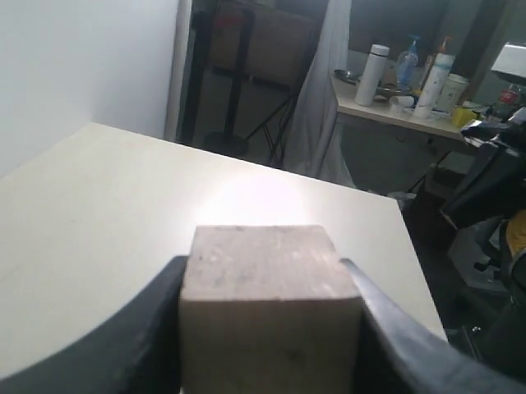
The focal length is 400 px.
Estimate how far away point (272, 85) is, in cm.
362.0
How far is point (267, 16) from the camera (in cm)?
334.5
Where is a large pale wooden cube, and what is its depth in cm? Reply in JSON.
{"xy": [271, 303], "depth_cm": 8.6}
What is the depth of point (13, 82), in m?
0.616
